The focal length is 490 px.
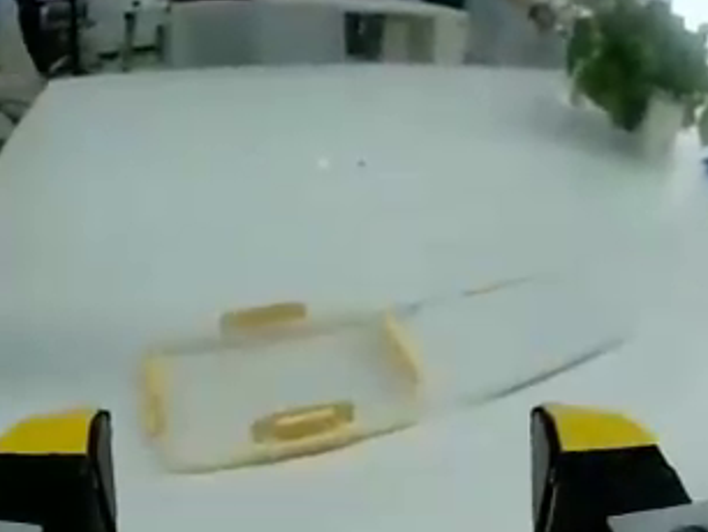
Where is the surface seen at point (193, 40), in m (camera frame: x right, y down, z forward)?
(-0.364, -0.504, 0.986)

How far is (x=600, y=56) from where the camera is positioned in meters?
0.743

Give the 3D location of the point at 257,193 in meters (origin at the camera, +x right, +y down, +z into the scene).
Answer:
(-0.108, -0.081, 0.541)

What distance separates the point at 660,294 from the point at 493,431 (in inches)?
10.48

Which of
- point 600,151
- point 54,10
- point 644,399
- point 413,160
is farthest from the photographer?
point 54,10

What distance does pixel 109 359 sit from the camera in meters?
0.317

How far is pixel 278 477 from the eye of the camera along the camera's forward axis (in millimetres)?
263

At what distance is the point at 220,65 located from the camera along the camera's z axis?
1.046m

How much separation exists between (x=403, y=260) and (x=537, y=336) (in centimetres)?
14.5

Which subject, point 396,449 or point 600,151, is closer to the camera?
point 396,449

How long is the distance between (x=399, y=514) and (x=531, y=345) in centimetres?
18.1

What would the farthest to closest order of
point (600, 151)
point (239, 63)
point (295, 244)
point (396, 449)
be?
point (239, 63) → point (600, 151) → point (295, 244) → point (396, 449)

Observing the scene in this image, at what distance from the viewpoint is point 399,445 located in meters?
0.289

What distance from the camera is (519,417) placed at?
1.018 ft

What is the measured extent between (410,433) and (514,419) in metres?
0.073

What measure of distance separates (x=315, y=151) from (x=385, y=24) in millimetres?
3039

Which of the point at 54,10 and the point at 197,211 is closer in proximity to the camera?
the point at 197,211

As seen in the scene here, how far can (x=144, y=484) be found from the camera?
244 mm

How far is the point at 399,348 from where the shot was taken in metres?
0.361

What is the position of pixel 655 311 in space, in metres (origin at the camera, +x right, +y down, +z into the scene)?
(0.290, 0.054, 0.410)

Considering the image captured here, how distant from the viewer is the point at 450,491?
0.860 feet

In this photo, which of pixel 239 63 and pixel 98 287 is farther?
pixel 239 63

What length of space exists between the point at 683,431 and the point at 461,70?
1.163 meters
